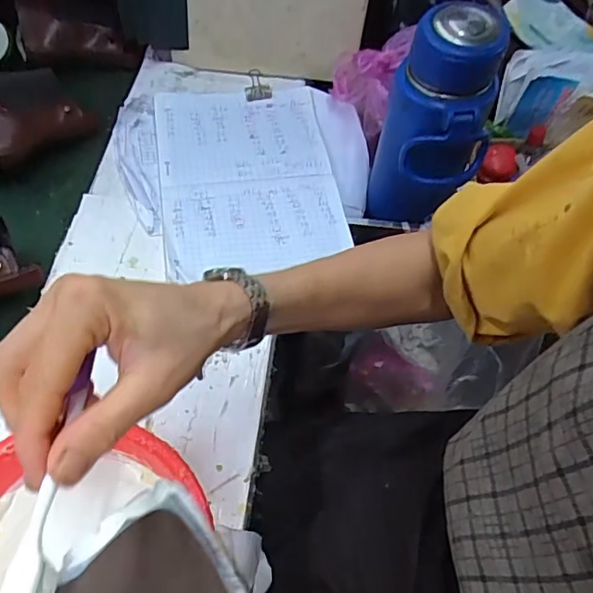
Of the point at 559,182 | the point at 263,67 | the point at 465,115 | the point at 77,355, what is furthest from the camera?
the point at 263,67

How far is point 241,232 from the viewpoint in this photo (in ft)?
1.934

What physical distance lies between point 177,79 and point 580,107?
0.506 m

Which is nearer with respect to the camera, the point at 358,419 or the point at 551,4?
the point at 358,419

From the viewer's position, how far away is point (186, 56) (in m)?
0.758

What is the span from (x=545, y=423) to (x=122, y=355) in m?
0.207

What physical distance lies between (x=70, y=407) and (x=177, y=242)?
12.95 inches

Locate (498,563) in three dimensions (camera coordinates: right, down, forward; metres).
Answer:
(0.106, 0.144, 0.282)

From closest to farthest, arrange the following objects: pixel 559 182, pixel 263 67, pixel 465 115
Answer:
pixel 559 182, pixel 465 115, pixel 263 67

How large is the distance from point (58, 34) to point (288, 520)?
713 millimetres

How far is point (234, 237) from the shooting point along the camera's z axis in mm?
583

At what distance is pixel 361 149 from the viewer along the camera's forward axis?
0.732 meters

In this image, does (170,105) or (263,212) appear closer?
(263,212)

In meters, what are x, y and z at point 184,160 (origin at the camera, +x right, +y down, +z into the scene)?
(-0.138, -0.159, 0.643)

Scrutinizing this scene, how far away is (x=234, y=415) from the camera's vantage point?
0.471m

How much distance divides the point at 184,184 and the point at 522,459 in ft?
1.559

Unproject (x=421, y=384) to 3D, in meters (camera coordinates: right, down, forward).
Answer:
(0.164, 0.124, 0.729)

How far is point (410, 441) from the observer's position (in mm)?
486

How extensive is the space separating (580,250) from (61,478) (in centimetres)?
27.9

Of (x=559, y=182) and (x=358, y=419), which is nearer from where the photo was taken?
(x=559, y=182)

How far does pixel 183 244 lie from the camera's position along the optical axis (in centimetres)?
56.6

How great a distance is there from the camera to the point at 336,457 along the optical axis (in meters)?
0.521

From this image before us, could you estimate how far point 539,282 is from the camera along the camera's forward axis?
0.319 metres
